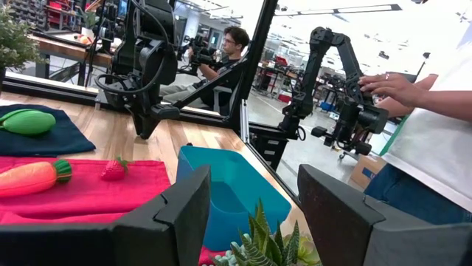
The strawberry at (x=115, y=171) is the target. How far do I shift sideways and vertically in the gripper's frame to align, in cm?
left by 21.0 cm and down by 13.2 cm
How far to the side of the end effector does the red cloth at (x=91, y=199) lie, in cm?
left by 21.3 cm
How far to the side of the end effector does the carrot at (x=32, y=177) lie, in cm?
left by 27.4 cm
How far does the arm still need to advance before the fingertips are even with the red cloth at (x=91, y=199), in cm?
around 18.0 cm
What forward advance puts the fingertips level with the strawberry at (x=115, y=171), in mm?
around 248 mm
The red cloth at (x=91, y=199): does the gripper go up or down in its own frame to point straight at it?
down
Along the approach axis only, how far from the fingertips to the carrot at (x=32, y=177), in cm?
around 16.9 cm
